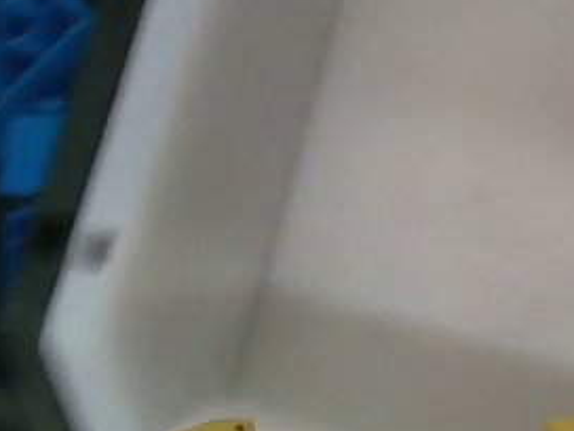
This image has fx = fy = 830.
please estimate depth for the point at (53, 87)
around 22 cm
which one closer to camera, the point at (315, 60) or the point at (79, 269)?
the point at (79, 269)
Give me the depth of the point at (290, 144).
around 21 cm
